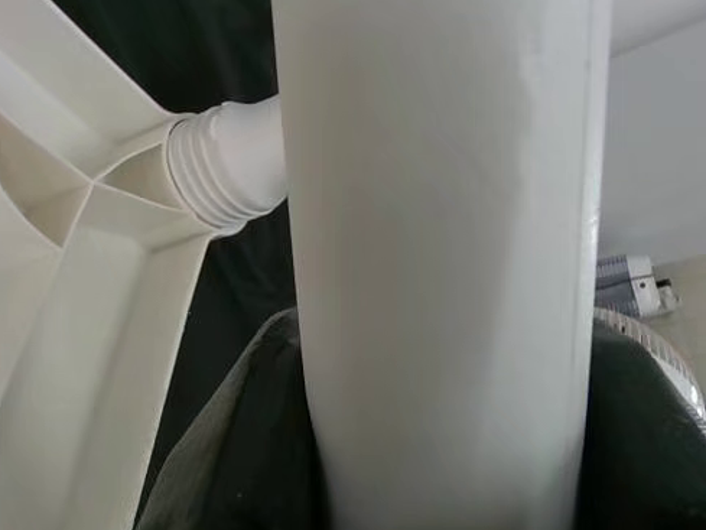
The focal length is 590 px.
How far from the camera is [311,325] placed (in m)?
0.063

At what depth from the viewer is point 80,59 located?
10.89 inches

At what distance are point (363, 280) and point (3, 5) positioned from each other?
0.264 m

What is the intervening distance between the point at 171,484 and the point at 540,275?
41 mm

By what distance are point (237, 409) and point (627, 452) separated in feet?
0.129

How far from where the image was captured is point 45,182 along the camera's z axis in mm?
250

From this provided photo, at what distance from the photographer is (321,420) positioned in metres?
0.063

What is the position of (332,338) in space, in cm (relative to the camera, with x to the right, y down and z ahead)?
(-0.2, 0.8, 6.0)

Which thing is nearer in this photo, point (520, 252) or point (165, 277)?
point (520, 252)

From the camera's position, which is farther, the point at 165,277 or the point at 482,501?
the point at 165,277

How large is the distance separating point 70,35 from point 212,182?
3.57 inches

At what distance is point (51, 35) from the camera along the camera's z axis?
26.6cm

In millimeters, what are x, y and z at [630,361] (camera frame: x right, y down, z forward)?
(31, 11, 64)

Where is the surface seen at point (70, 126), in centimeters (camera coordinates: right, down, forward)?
(-12.9, -6.3, 27.6)

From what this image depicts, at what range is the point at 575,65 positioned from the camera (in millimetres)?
55

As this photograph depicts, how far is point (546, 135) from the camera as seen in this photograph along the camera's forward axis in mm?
55

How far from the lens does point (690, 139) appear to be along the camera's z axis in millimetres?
822

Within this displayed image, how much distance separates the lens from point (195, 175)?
317 mm

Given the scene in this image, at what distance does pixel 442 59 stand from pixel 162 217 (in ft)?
0.898
